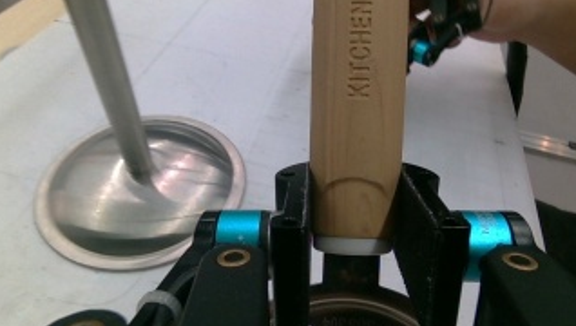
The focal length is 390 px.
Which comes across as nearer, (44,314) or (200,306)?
(200,306)

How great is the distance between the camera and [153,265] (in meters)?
0.26

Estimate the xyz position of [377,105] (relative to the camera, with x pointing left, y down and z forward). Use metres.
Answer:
(-0.020, -0.012, 0.085)

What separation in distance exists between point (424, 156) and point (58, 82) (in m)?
0.34

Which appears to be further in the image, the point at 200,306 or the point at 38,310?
the point at 38,310

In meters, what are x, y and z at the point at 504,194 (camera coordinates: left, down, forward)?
(-0.185, 0.027, 0.321)

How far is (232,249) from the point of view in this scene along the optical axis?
0.07 m

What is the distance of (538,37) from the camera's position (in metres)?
0.34

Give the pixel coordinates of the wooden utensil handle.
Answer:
[355,96]

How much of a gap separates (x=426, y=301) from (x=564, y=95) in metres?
1.84

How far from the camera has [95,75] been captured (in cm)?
23.3

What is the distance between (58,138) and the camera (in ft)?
1.09

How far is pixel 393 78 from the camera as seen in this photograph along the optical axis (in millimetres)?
86

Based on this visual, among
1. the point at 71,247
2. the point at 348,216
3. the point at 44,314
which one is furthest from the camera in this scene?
the point at 71,247

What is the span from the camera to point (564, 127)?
4.526ft

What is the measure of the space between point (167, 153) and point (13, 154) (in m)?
0.12

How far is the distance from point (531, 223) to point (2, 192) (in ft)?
1.32

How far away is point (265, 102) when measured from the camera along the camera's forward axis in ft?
1.25
